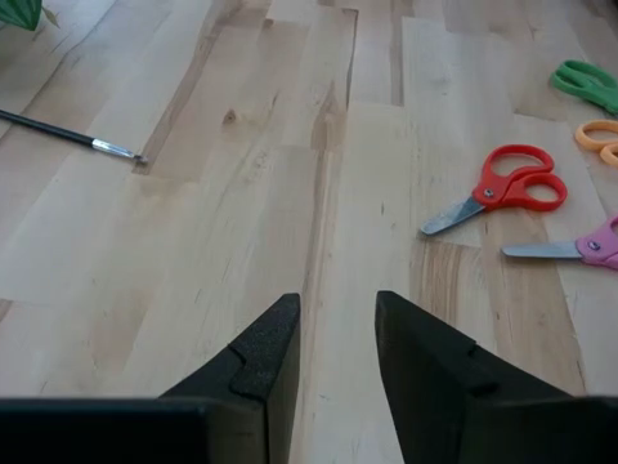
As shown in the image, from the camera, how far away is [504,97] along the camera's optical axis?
13.54 inches

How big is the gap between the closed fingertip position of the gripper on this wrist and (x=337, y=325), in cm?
10.0

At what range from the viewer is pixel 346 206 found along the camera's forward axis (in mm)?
255

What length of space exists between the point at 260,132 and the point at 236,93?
0.160 ft

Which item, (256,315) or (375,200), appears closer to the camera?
(256,315)

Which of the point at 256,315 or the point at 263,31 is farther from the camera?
the point at 263,31

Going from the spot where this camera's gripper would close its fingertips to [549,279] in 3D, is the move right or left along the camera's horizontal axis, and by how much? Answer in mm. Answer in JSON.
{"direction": "right", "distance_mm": 127}

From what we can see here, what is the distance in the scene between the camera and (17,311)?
0.196m

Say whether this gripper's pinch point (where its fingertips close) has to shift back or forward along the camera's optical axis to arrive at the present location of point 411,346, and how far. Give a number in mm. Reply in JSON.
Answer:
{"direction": "back", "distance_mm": 31}

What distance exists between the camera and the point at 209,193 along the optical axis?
0.825ft

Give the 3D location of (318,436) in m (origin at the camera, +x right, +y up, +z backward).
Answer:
(0.004, -0.086, -0.174)

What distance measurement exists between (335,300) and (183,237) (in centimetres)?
9.1

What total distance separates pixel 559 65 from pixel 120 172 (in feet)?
1.270

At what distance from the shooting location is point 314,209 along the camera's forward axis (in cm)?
25.1

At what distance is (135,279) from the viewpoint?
212mm

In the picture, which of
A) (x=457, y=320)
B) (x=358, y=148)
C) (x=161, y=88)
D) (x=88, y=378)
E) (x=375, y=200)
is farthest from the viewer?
(x=161, y=88)

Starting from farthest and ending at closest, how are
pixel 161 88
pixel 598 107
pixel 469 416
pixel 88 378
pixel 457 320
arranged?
1. pixel 598 107
2. pixel 161 88
3. pixel 457 320
4. pixel 88 378
5. pixel 469 416

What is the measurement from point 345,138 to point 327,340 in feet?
0.496

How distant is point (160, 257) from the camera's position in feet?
0.725

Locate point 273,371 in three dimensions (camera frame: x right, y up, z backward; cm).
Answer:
(-0.6, -2.2, -6.6)

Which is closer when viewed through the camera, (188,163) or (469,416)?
(469,416)

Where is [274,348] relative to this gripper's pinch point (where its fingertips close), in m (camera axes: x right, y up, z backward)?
(-0.014, -0.001, 0.036)

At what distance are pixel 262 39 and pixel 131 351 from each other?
0.290m

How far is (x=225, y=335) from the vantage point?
198 mm

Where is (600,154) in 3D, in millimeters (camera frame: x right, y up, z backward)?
(211, 56, -304)

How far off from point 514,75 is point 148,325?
0.357 meters

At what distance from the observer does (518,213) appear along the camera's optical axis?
26.4 cm
